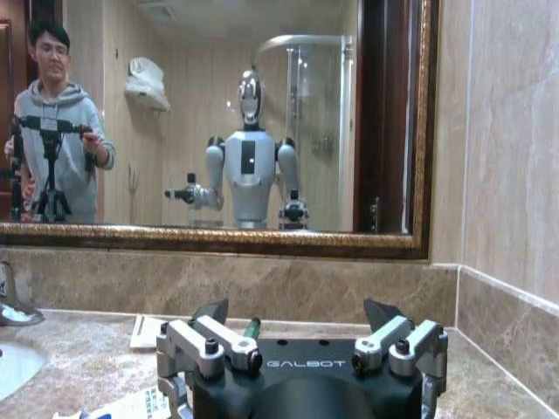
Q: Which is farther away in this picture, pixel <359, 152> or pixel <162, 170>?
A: Pixel <162, 170>
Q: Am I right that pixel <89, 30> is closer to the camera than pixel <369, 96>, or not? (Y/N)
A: N
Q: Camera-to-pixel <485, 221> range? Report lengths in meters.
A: Approx. 0.6 meters
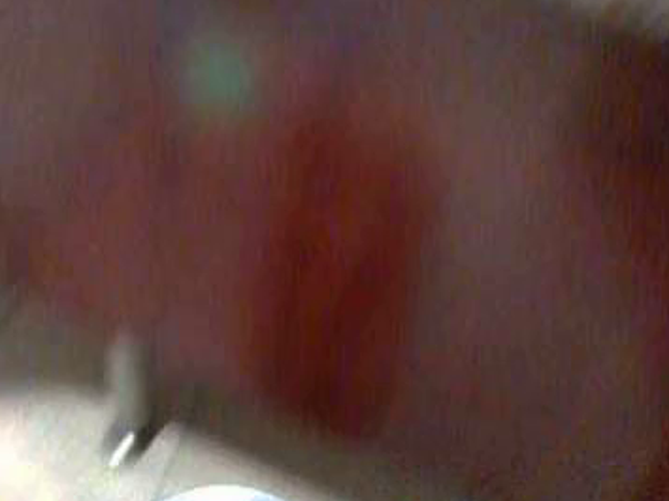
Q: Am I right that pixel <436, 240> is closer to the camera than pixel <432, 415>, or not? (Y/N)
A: Y
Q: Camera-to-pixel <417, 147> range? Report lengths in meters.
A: Approx. 0.5 meters
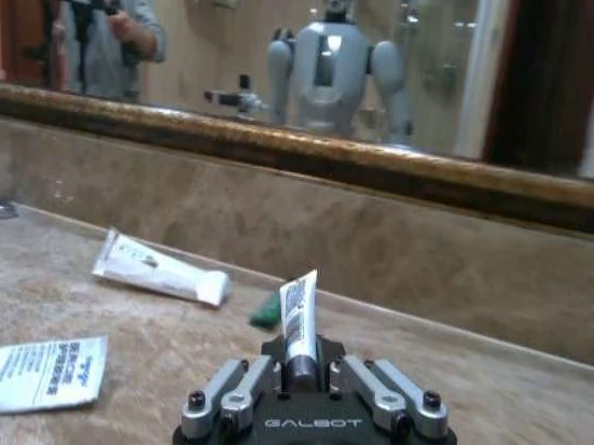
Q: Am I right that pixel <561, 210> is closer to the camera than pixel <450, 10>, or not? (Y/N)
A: Y
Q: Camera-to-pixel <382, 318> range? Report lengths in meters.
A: Approx. 0.5 meters
